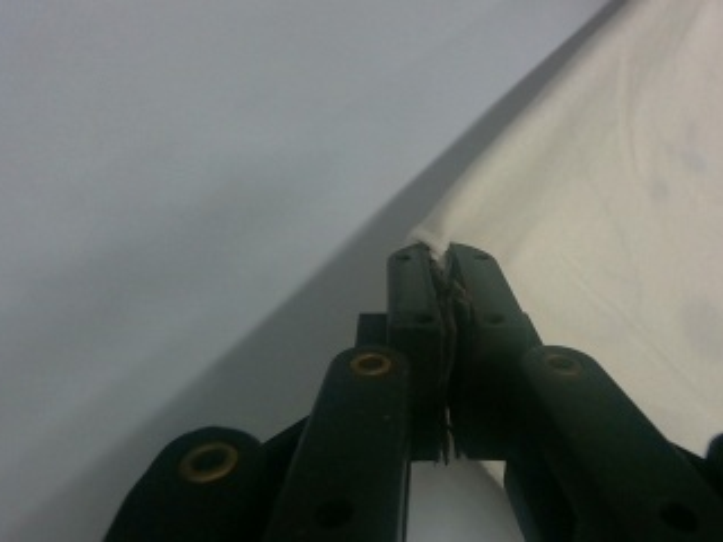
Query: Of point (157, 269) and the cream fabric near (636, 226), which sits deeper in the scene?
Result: the cream fabric near (636, 226)
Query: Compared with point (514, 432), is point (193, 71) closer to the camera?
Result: no
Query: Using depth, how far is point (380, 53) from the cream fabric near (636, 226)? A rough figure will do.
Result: 0.12 metres
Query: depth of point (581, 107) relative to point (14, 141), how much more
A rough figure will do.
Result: 0.04 metres
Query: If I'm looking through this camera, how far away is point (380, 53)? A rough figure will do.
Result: 0.19 metres
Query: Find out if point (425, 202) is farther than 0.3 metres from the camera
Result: no
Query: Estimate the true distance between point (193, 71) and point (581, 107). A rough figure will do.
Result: 0.14 metres
